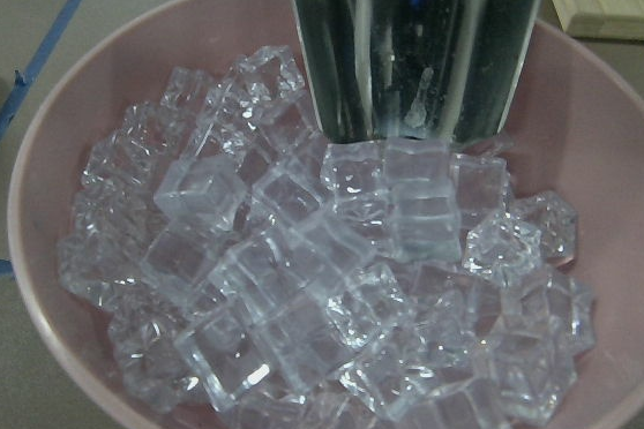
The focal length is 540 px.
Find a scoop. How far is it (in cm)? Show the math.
Location: (416, 30)
Edges: (302, 44), (526, 44)
Size in pixels = 526 - 302 = 224 px
True size ≈ 7.7 cm
Distance from the camera = focal length · true size / size in pixels = 540 · 7.7 / 224 = 18.6 cm
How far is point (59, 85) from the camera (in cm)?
18.2
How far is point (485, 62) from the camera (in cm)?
18.9
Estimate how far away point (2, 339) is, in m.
0.23
